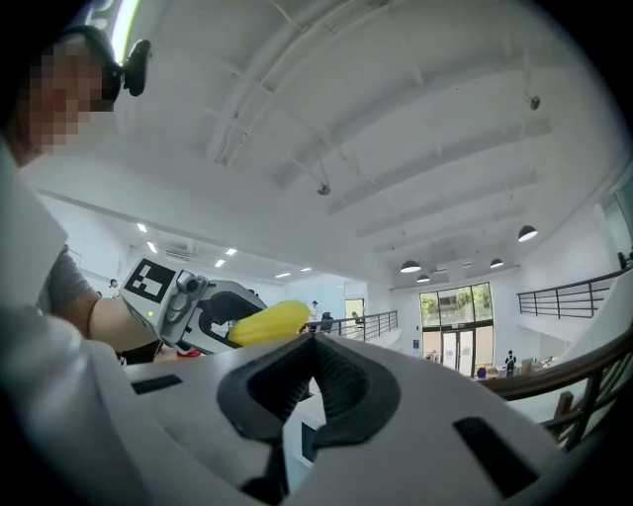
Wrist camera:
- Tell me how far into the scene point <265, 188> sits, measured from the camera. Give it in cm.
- 261.1 cm
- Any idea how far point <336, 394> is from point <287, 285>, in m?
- 6.617 m
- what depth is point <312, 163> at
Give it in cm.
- 223.4 cm
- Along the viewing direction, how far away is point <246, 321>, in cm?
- 18.0 cm
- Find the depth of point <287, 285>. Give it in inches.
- 254.6 in
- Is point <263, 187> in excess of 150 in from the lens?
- no
